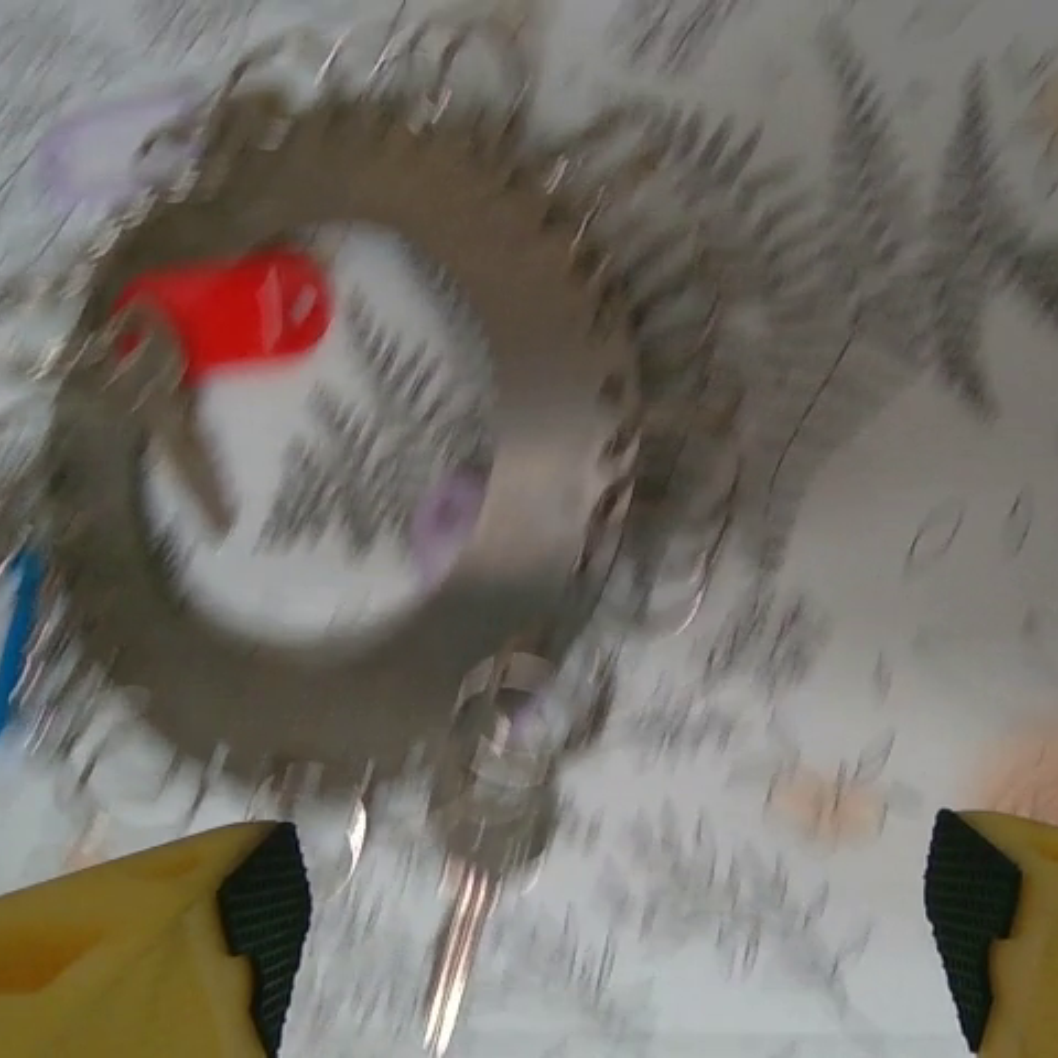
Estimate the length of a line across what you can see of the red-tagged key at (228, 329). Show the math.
Real size ≈ 2.2 cm
Endpoints: (216, 265), (235, 366)
Apparent size = √((235 − 216)² + (366 − 265)²) = 103 px
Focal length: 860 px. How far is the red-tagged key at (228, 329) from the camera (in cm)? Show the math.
Depth = focal length × real size / apparent size = 860 × 2.2 / 103 = 18.4 cm
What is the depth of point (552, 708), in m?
0.16
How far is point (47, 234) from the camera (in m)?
0.20
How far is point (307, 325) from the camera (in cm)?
17.8
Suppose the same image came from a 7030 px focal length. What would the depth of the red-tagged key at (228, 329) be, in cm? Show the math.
Depth = focal length × real size / apparent size = 7030 × 2.2 / 103 = 150.2 cm
